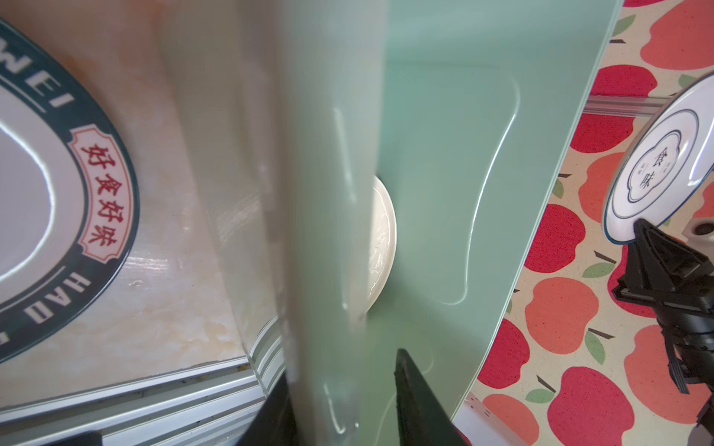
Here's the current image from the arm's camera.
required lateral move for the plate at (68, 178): Left
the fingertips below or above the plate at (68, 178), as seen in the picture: Below
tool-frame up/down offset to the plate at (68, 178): Up: 1.7 inches
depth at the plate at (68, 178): 5.6 inches
